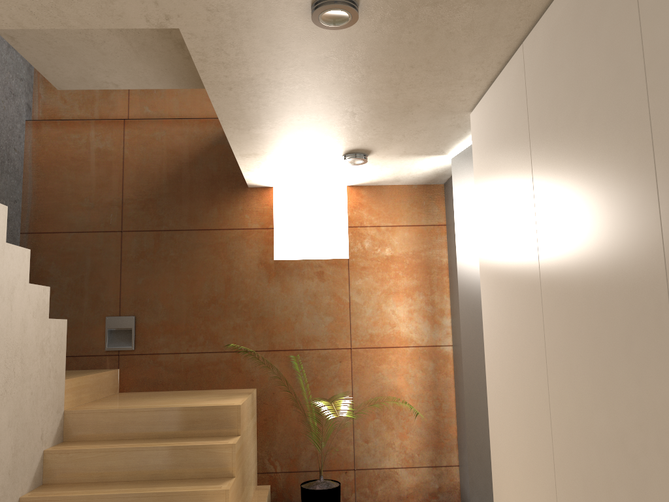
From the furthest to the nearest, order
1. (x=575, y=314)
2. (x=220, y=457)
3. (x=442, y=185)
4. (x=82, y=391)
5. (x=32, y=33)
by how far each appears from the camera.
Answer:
1. (x=442, y=185)
2. (x=82, y=391)
3. (x=220, y=457)
4. (x=32, y=33)
5. (x=575, y=314)

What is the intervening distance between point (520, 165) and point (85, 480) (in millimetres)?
2785

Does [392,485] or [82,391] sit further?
[392,485]

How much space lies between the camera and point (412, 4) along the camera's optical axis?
212 cm

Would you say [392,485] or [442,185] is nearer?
[392,485]

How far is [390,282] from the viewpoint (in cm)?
465

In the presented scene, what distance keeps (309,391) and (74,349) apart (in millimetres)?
1847

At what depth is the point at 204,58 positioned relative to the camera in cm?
249

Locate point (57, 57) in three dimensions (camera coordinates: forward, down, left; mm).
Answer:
(3064, -1025, 1463)

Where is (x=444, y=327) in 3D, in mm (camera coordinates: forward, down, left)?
(4616, 612, -877)

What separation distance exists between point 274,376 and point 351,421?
0.74 meters

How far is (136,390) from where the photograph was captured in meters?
4.46

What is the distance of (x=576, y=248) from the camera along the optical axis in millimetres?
1944

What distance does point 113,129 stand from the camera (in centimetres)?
473

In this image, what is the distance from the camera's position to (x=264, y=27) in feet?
7.37

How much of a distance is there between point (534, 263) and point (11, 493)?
2691 millimetres

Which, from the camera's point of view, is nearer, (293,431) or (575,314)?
(575,314)

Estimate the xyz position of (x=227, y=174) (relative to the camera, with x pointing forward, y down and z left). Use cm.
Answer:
(472, -62, 87)

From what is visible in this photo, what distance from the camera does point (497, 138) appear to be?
273cm

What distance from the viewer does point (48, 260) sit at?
4564 millimetres

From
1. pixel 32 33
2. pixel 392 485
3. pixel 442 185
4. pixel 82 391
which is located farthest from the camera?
pixel 442 185

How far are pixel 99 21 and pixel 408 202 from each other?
3008 mm

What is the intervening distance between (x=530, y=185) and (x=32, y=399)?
272 cm
